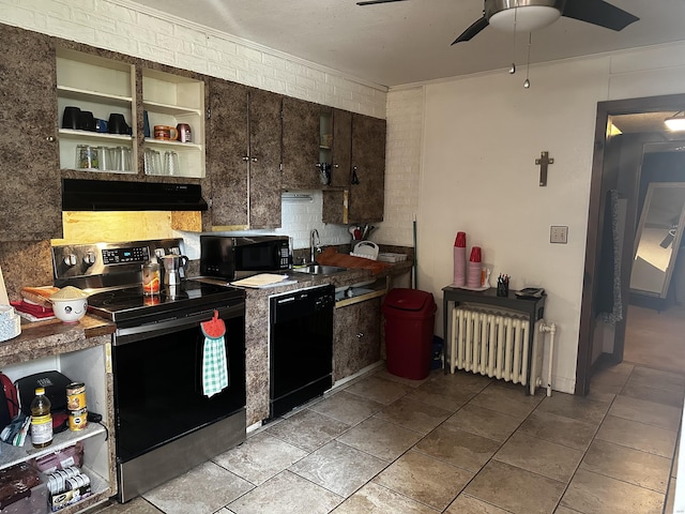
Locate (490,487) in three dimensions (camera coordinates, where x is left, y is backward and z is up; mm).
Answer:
(-786, -2549, -1224)

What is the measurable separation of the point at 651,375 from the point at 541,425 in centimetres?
172

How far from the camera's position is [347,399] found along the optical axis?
11.9 feet

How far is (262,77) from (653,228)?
6.58 m

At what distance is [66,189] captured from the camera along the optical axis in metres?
2.37

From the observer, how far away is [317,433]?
3107 mm

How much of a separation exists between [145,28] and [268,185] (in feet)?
3.97

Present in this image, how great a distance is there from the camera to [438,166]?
4.36 metres

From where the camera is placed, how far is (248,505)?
236 cm

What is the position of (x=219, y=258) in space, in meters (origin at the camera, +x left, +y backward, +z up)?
(0.83, -3.26, -0.01)

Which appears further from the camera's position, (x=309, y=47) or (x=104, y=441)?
(x=309, y=47)

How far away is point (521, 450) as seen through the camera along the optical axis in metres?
2.93

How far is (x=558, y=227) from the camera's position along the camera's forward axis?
12.4 ft

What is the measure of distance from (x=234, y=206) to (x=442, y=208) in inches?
78.7

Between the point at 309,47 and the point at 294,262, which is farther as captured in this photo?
the point at 294,262

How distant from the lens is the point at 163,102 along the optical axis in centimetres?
303

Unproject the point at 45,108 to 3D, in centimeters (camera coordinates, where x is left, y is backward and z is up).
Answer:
(141, -228, 70)

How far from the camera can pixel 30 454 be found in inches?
80.0

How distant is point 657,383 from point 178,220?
13.3 ft

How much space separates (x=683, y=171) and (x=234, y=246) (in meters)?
6.96

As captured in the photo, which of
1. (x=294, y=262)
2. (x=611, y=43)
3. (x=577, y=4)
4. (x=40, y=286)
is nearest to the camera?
(x=577, y=4)

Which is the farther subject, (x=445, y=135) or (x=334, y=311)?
(x=445, y=135)

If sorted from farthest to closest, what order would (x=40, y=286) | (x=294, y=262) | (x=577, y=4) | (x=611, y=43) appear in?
(x=294, y=262) > (x=611, y=43) > (x=40, y=286) > (x=577, y=4)
